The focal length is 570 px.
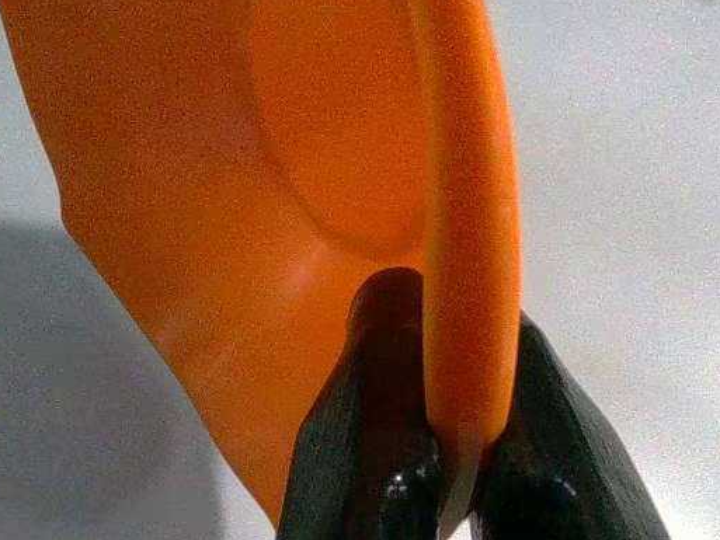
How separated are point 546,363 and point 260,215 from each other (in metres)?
0.127

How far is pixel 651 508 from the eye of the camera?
5.9cm

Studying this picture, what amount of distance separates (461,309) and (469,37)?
0.090ft

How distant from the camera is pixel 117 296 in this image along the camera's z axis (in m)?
0.210

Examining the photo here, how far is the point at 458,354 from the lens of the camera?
0.191 ft

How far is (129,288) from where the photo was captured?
0.657 feet

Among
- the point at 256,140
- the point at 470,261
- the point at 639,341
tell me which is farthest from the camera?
the point at 639,341

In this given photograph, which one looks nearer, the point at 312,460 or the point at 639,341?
the point at 312,460

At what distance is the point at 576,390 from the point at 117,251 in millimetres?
175

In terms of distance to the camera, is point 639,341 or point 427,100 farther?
point 639,341

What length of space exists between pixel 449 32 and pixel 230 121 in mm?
128

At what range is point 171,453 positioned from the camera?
0.582ft

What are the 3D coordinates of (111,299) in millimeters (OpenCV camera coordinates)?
(-90, 11, 210)

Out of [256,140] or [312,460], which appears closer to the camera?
[312,460]

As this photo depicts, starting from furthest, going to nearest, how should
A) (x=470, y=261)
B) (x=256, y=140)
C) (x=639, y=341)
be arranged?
(x=639, y=341) > (x=256, y=140) > (x=470, y=261)

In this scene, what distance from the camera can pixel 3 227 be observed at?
0.227 m

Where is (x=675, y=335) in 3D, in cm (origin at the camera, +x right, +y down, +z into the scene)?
(13.6, 2.8, 23.8)

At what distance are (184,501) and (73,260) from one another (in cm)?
10.4

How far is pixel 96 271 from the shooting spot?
0.713 ft

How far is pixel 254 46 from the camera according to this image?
0.156m

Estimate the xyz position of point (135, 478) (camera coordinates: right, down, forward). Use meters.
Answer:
(-0.067, 0.062, 0.173)

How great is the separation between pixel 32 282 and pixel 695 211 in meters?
0.311

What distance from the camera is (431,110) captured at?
0.058 m
